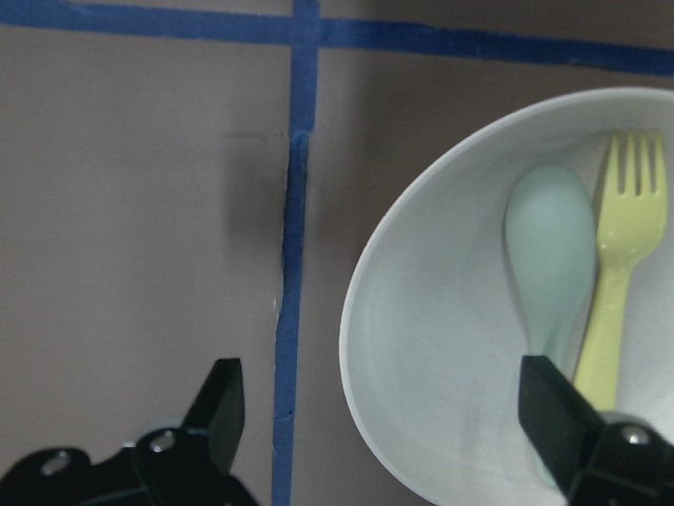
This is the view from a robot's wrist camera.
Prompt: Which sideways direction should the gripper take to stay clear of the fork at <633, 215>?
Response: left

Prompt: The plate at <434, 337>: which way does the fork at <633, 215> have to move to get there, right or left?
Response: left

